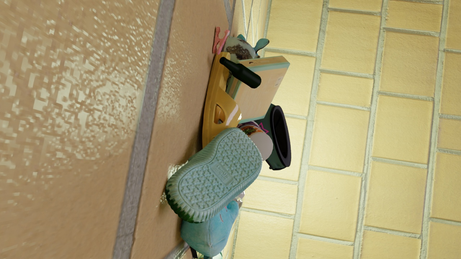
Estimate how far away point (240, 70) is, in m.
0.692
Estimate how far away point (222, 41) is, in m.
0.692
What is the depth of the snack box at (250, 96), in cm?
84.7
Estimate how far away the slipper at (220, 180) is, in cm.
59.2
